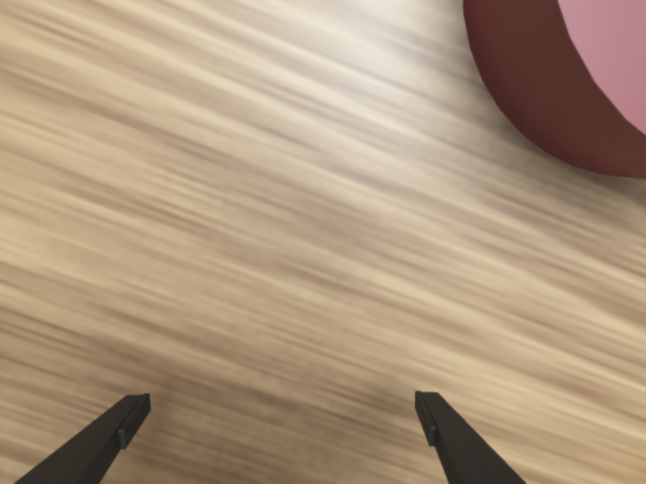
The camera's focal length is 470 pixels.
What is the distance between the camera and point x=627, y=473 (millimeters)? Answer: about 157 millimeters
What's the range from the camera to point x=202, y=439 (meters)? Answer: about 0.153 meters
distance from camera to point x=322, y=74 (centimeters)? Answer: about 13.4 centimeters
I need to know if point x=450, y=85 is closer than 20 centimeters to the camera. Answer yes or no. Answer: yes
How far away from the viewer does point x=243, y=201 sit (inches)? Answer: about 5.5 inches
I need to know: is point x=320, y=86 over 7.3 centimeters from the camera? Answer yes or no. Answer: yes
